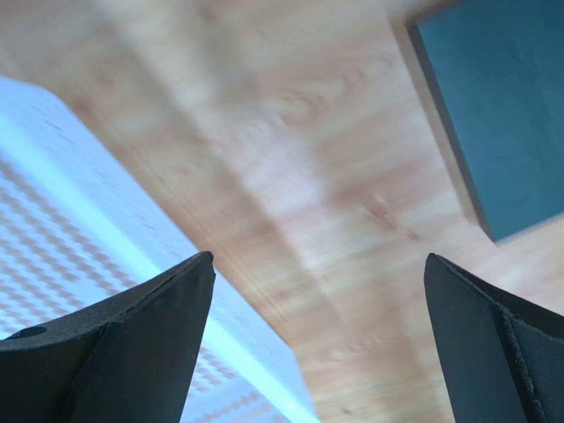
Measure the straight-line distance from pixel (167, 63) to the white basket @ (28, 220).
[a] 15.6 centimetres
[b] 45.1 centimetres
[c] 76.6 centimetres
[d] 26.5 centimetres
a
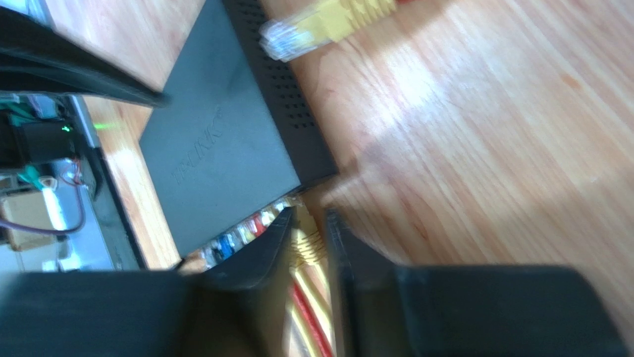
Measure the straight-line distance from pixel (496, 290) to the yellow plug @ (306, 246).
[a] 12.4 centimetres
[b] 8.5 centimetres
a
